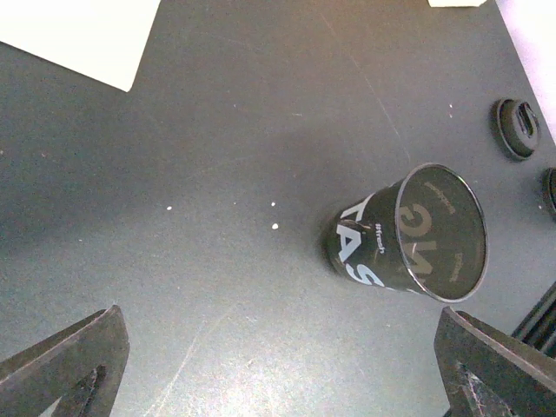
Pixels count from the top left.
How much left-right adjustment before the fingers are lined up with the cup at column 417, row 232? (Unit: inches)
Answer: 4 inches right.
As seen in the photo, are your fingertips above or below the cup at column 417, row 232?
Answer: Below.
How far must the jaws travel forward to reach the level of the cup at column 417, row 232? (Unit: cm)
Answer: 17 centimeters.
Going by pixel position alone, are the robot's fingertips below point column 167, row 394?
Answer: No.
